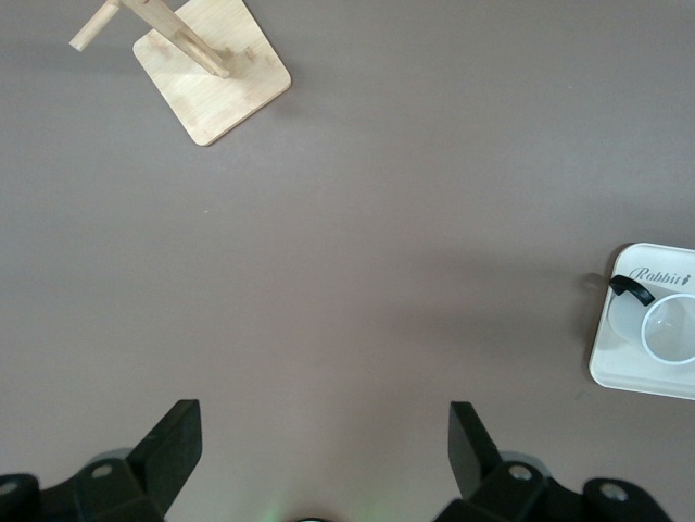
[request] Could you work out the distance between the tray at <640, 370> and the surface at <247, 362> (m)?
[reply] Looks like 0.597 metres.
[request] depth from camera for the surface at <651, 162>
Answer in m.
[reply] Around 0.582 metres.
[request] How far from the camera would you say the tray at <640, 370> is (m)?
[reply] The tray at <640, 370> sits about 0.629 metres away.
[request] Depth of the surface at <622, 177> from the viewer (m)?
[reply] 0.587 metres.
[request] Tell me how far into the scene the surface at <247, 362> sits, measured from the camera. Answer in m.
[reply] I'd say 0.648 metres.
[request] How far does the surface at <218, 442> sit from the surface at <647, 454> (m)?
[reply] Roughly 0.678 metres.
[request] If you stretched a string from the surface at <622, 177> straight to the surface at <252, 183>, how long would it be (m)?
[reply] About 0.523 metres apart.
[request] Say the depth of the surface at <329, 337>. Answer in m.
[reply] The surface at <329, 337> sits about 0.637 metres away.
